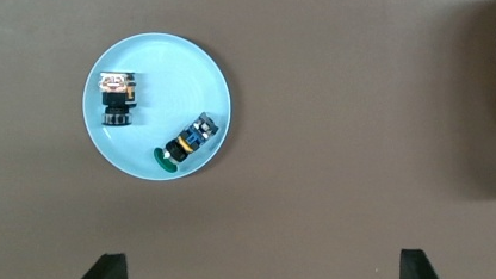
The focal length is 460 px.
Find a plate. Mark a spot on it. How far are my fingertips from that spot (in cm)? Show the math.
Where the fingertips would meet: at (266, 262), depth ~ 16.4 cm
Plate: at (168, 76), depth ~ 58.4 cm
Ahead = object depth - fingertip depth = 58.4 - 16.4 = 42.0 cm
Right of the fingertips ~ -15.0 cm
Down from the fingertips ~ -7.6 cm
Total distance = sqrt(ahead**2 + right**2 + down**2) = sqrt(42.0**2 + (-15.0)**2 + (-7.6)**2) = 45.2 cm
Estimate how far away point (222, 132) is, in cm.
57.5
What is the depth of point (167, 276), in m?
0.61
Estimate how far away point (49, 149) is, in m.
0.60
